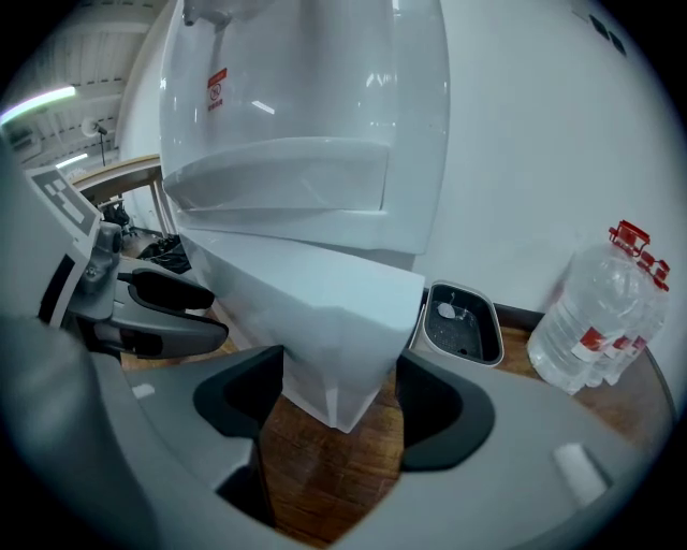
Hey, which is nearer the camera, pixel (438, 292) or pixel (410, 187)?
pixel (410, 187)
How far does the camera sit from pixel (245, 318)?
about 0.105 m
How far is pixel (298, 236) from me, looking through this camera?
about 0.094 m
